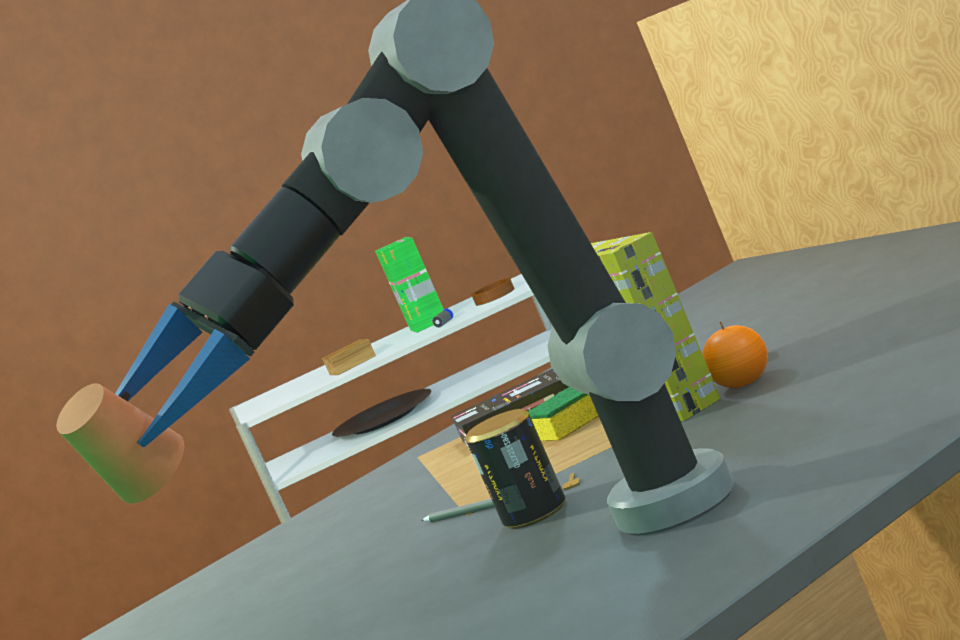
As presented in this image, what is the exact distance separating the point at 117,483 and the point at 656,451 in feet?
1.620

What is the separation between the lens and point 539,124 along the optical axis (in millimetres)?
4973

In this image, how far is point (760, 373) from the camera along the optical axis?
1808 mm

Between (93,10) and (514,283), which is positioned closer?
(514,283)

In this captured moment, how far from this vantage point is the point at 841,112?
2.262 meters

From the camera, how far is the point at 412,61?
1.369 meters

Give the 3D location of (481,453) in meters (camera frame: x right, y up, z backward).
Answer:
(0.002, -0.141, -1.642)

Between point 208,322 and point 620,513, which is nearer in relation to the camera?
point 208,322

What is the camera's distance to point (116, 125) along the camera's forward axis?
4698 millimetres

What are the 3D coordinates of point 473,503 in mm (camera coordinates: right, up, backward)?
(-7, -210, -1786)

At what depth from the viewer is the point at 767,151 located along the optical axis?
95.20 inches

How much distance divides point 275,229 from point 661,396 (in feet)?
1.295

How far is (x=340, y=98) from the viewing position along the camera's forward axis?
483.4 centimetres

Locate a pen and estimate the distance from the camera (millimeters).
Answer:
[459, 511], 1793 millimeters

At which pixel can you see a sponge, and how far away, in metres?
(562,414), 1.940 metres

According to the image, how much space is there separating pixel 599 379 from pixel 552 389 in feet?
2.143

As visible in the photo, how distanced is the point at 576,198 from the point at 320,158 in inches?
144.56

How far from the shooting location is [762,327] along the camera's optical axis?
2.061 meters

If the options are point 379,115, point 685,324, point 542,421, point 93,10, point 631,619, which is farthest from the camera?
point 93,10
